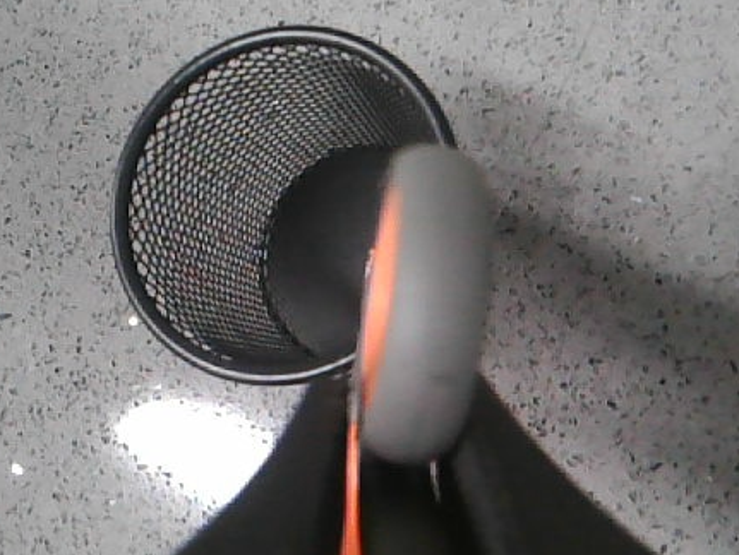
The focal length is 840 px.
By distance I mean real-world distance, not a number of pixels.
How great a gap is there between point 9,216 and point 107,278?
0.051 metres

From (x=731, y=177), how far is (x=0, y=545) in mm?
282

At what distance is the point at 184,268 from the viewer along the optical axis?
23.5 centimetres

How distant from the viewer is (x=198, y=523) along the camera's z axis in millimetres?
297

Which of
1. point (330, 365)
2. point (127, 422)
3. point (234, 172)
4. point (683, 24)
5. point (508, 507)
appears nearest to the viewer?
point (508, 507)

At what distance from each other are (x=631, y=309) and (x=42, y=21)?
25.7 cm

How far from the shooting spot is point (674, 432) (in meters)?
0.265

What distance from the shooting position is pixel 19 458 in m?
0.315

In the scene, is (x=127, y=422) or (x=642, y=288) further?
(x=127, y=422)

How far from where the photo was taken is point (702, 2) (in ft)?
0.926

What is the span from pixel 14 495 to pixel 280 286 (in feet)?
0.400

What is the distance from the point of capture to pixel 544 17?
29.5 cm

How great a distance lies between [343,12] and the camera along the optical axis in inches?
12.30

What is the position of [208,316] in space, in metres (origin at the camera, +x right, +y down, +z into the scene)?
(-0.044, 0.010, 0.232)

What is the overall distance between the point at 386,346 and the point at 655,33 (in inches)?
9.59

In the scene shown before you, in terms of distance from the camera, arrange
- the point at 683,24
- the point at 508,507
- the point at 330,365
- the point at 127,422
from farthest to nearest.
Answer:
the point at 127,422
the point at 683,24
the point at 330,365
the point at 508,507

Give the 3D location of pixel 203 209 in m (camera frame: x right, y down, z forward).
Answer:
(-0.049, -0.020, 0.251)

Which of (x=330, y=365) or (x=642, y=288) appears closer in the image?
(x=330, y=365)

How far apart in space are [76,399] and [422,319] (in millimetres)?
262

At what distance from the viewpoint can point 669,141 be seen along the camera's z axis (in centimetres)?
27.8

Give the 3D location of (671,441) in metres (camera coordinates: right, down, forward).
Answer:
(0.094, 0.051, 0.265)

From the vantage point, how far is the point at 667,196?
27.6 centimetres

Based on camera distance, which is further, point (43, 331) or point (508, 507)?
point (43, 331)
